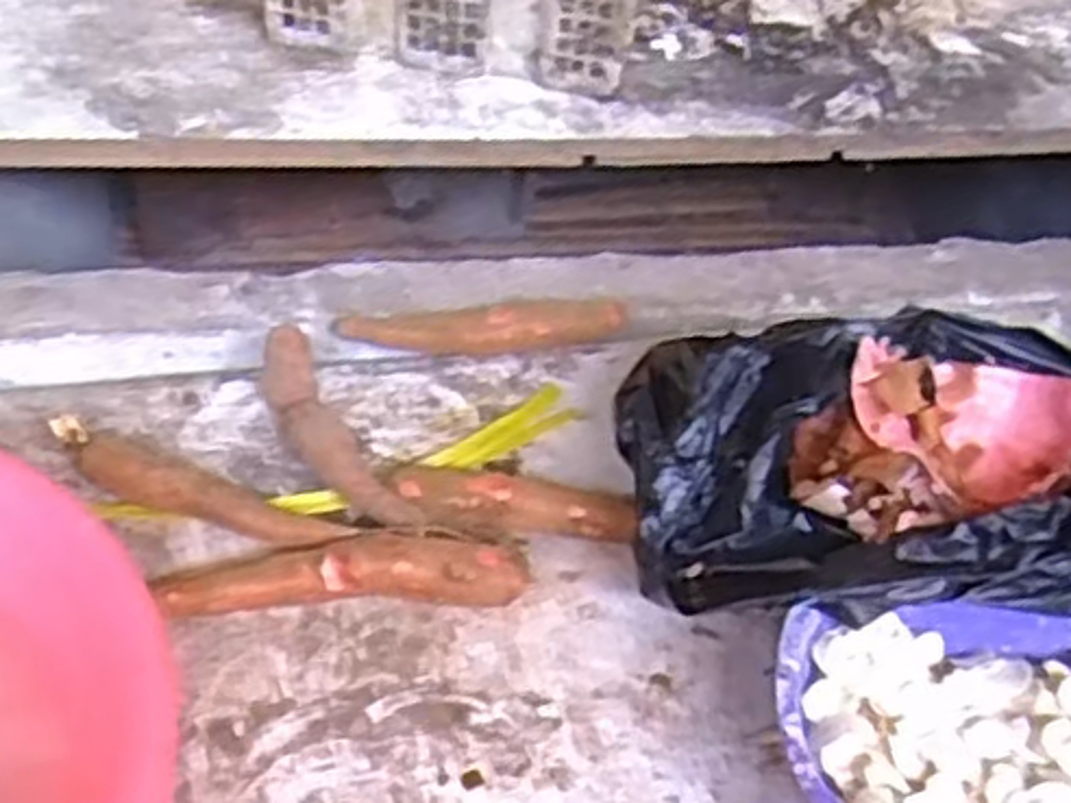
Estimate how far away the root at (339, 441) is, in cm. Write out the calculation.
Opposite edges: (274, 326), (406, 527)
Physical span ≈ 15.1 cm
Span in pixels = √((406 - 274)² + (527 - 326)²) = 240 px
Focal length ≈ 1290 px
Distance = focal length · physical span / span in pixels = 1290 · 15.1 / 240 = 81.2 cm
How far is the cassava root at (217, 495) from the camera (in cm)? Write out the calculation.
Opposite edges: (46, 423), (351, 535)
Physical span ≈ 19.4 cm
Span in pixels = √((351 - 46)² + (535 - 423)²) = 325 px
Distance = focal length · physical span / span in pixels = 1290 · 19.4 / 325 = 77.0 cm
